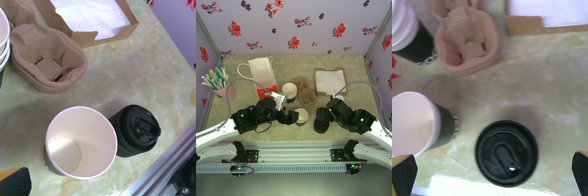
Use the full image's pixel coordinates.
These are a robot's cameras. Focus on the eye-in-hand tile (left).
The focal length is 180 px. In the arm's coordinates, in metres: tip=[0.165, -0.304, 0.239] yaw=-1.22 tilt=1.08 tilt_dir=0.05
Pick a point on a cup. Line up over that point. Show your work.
Cup: at (80, 149)
Going straight down, the gripper lands at: (44, 189)
Error right in the picture ≈ 0.048 m
Error up in the picture ≈ 0.069 m
Picture right, in the arm's axes = (cos(yaw), sin(yaw)) = (cos(-1.22), sin(-1.22)) = (0.344, -0.939)
Picture up, in the arm's axes = (-sin(yaw), cos(yaw)) = (0.939, 0.344)
Move = error right * picture right + error up * picture up = 0.048 * (0.344, -0.939) + 0.069 * (0.939, 0.344) = (0.081, -0.021) m
Goal = tip + move = (0.165, -0.304) + (0.081, -0.021) = (0.246, -0.325) m
Length of the move = sqrt(0.081^2 + (-0.021)^2) = 0.084 m
Lined up before the move (within 0.02 m)? 0.084 >= 0.02, so no
